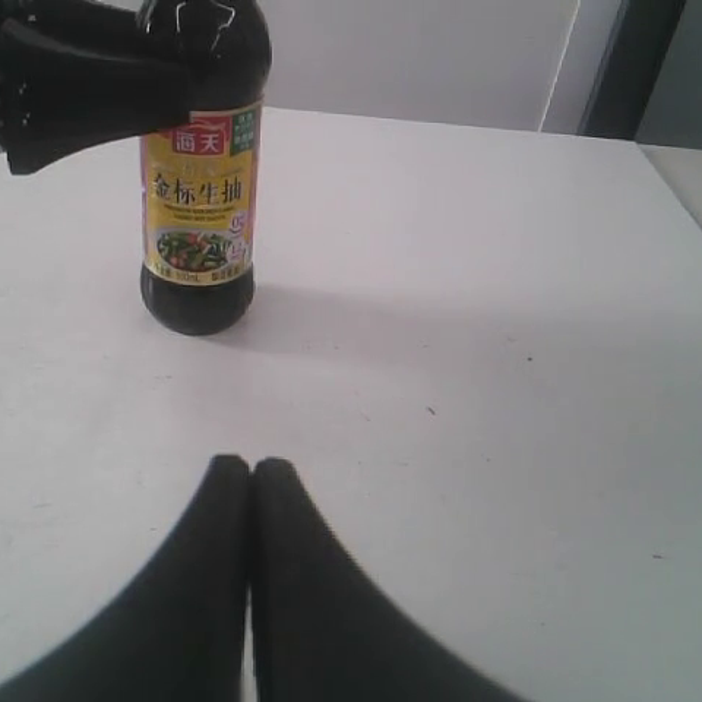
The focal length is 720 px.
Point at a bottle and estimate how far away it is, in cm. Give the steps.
Location: (199, 164)
Endpoints: (141, 168), (256, 167)
Span in pixels = sqrt((256 - 141)**2 + (168 - 167)**2) = 115 px
True span ~ 5.5 cm
Depth = focal length * true span / span in pixels = 720 * 5.5 / 115 = 34.4 cm
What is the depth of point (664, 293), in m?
0.466
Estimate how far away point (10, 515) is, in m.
0.304
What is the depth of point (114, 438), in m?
0.342
